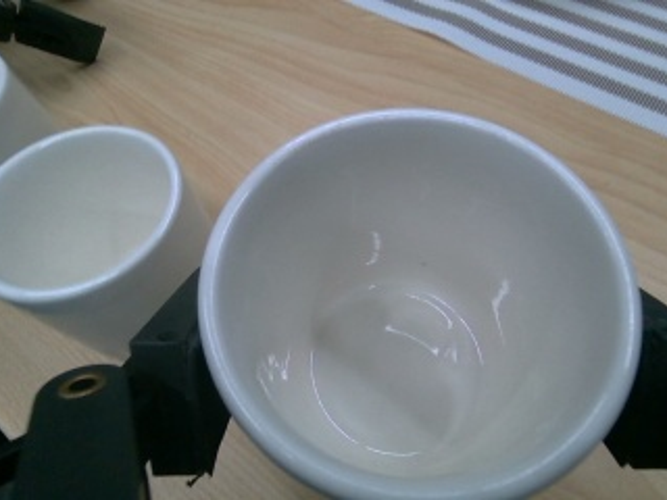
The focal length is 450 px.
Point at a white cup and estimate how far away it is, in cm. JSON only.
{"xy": [82, 236], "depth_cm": 16.4}
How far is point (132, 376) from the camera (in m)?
0.067
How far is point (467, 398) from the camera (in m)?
0.095
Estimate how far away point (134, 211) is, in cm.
16.9
